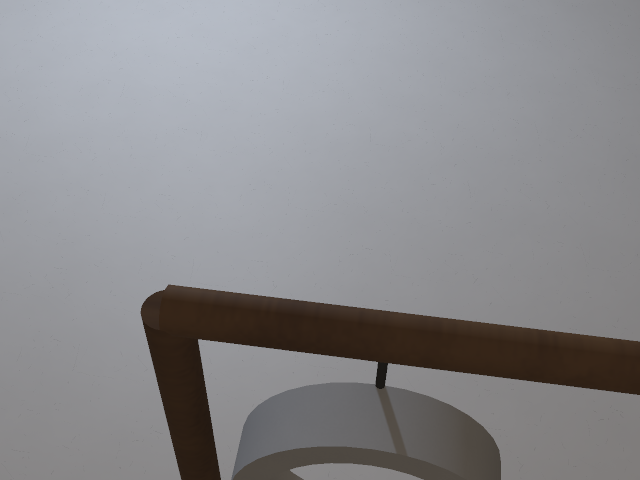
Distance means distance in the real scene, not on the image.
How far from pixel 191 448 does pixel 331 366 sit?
496 mm

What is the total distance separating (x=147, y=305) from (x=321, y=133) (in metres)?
0.80

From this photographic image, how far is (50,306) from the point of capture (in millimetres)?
840

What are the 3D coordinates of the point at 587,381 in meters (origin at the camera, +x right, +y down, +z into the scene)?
(0.079, 0.042, 0.238)

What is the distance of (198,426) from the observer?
0.30 metres

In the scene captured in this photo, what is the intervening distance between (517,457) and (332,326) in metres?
0.55

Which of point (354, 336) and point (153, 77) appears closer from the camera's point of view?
point (354, 336)

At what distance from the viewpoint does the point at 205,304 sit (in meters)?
0.25

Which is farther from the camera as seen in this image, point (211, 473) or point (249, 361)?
point (249, 361)

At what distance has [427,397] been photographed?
0.27 m

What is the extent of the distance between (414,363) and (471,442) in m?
0.05

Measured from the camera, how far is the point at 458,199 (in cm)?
95.8

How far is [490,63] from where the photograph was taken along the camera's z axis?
114.6 centimetres

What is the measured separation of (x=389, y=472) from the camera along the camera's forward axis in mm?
720

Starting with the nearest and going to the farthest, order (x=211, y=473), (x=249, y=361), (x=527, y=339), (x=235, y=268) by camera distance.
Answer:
1. (x=527, y=339)
2. (x=211, y=473)
3. (x=249, y=361)
4. (x=235, y=268)

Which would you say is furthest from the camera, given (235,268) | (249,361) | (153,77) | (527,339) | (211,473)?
(153,77)

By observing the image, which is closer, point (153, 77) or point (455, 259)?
point (455, 259)

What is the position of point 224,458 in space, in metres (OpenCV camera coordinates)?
(-0.086, 0.198, 0.726)

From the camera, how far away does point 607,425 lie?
2.478 feet

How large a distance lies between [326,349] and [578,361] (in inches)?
2.94

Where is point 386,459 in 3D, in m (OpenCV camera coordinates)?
(0.021, 0.070, 0.257)

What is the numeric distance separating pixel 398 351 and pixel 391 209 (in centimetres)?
70.9

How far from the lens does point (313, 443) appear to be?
10.17 inches
